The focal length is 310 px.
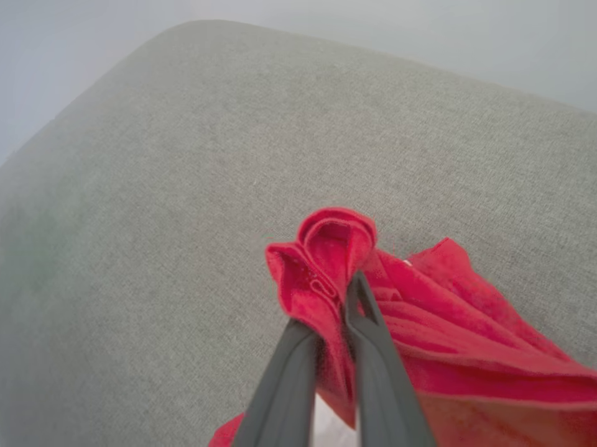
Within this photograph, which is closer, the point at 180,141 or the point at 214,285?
the point at 214,285

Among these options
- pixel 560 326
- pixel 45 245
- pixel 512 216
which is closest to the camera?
pixel 560 326

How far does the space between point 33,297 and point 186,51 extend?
0.35 metres

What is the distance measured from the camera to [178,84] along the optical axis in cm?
38.6

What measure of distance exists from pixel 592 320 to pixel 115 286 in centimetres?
31.7

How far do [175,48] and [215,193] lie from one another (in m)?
0.33

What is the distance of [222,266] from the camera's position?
225mm

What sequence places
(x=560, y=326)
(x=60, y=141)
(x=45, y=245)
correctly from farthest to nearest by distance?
1. (x=60, y=141)
2. (x=45, y=245)
3. (x=560, y=326)

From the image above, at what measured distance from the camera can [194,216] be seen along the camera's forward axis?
257 millimetres

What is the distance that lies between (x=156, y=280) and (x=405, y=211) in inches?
7.46

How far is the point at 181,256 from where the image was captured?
9.53 inches

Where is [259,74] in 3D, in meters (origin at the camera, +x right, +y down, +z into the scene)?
(-0.043, -0.168, 0.348)

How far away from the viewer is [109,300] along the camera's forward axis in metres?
0.25

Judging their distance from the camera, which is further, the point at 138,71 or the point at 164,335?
the point at 138,71

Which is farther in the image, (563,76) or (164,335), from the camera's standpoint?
(563,76)

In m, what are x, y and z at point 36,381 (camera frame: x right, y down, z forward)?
(-0.202, 0.122, 0.248)

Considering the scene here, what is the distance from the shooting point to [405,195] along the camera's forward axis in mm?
209

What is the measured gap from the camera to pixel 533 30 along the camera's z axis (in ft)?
1.09

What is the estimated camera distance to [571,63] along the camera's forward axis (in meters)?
0.33

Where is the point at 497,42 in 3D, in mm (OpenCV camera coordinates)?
(264, -242, 372)

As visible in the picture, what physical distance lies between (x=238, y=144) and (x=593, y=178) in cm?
27.6

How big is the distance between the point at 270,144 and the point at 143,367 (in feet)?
0.64

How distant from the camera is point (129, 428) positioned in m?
0.20
